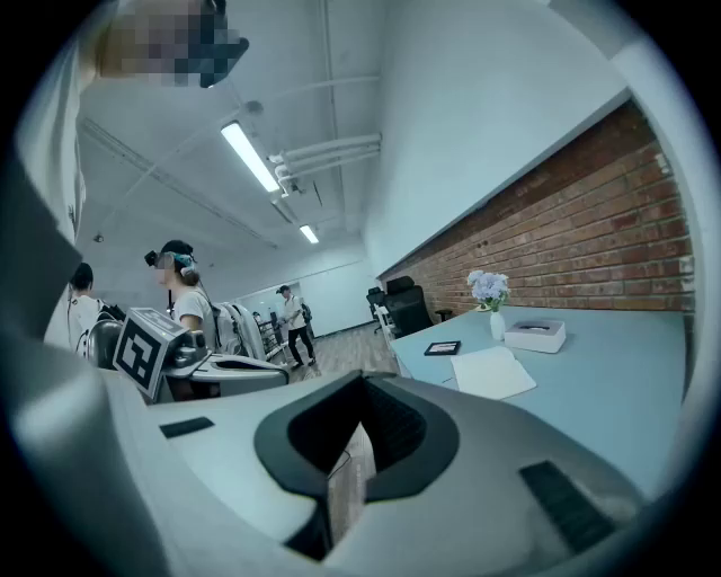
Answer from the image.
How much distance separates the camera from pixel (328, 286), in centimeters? 514.5 centimeters
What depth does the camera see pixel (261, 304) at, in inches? 193.3 inches
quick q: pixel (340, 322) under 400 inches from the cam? Yep
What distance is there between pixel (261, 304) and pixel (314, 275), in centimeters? 195.0 centimeters
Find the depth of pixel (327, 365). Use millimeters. 2845 millimeters
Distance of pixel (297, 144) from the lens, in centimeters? 180.5 centimeters
